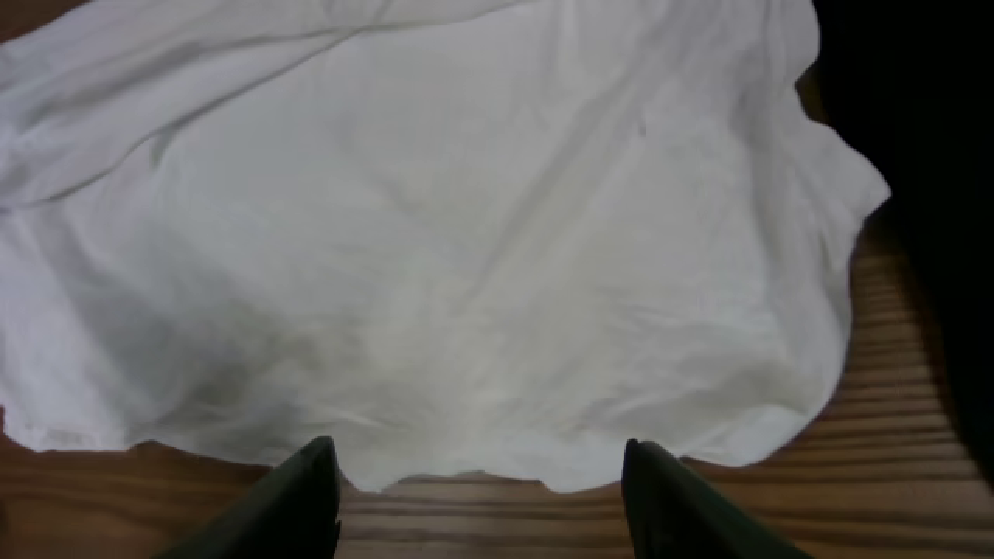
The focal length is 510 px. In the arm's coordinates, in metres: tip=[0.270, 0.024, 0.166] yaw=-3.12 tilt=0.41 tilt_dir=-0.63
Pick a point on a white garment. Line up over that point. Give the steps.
White garment: pixel (443, 232)
Spot straight below the gripper: (606, 285)
Gap right in the image ~ -0.091 m
Gap up in the image ~ 0.025 m
Image right, in the arm's axes = (cos(yaw), sin(yaw)) = (cos(-3.12), sin(-3.12)) = (-1.000, -0.022)
Image up, in the arm's axes = (-sin(yaw), cos(yaw)) = (0.022, -1.000)
Move = gap right * image right + gap up * image up = -0.091 * (-1.000, -0.022) + 0.025 * (0.022, -1.000) = (0.092, -0.023) m
Goal = tip + move = (0.270, 0.024) + (0.092, -0.023) = (0.362, 0.001) m
Length of the move = sqrt(0.092**2 + (-0.023)**2) = 0.095 m
Lined up before the move (within 0.02 m)? 0.095 >= 0.02, so no
